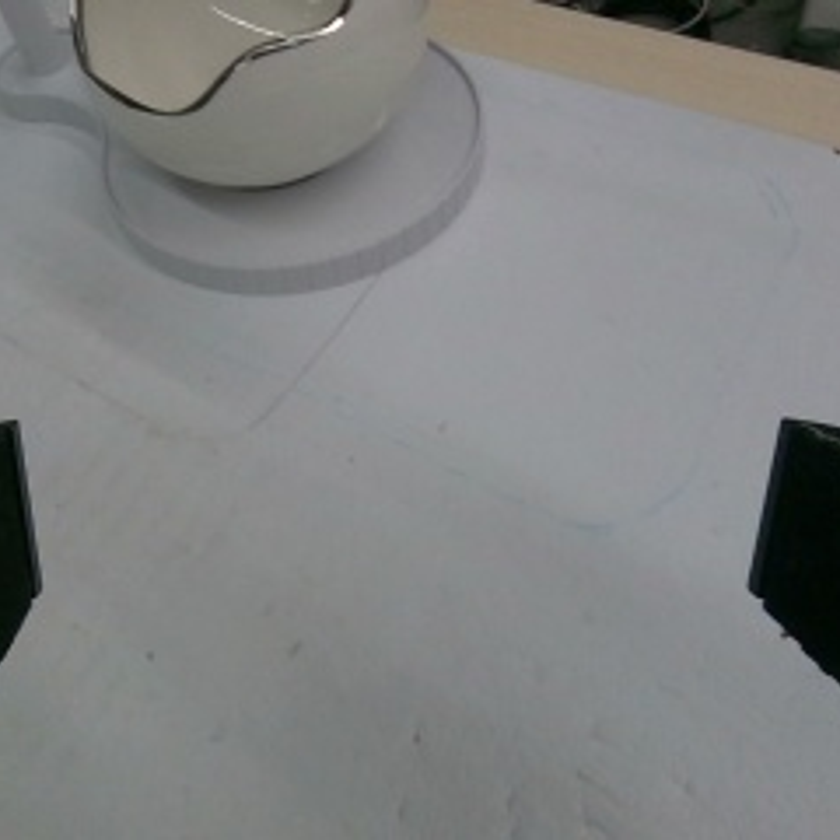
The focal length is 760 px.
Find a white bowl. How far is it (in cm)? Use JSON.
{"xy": [246, 89], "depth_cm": 24.2}
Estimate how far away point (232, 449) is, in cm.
26.7
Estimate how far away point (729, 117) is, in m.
0.337
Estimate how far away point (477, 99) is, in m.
0.329
